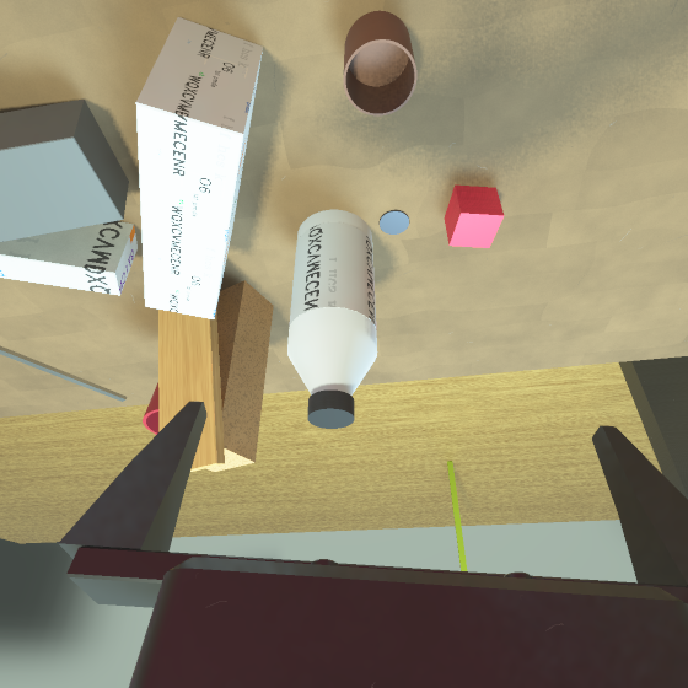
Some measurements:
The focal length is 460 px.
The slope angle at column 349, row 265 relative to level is 90 deg.
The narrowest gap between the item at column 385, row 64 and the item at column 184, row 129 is 4.6 cm.
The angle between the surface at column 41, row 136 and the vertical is 1 deg.
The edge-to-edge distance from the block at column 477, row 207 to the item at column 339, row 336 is 5.9 cm.
